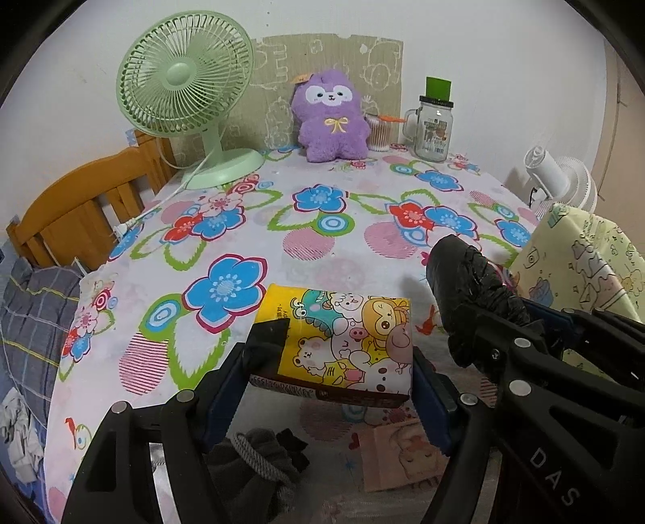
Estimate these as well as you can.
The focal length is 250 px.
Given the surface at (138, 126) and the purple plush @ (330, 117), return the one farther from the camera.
The purple plush @ (330, 117)
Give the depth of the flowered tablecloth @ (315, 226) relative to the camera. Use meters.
0.277m
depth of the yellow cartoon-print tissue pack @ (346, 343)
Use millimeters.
105mm
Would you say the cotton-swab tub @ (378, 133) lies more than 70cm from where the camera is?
No
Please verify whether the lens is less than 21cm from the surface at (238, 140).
No
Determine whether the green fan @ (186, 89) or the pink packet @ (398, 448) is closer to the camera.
The pink packet
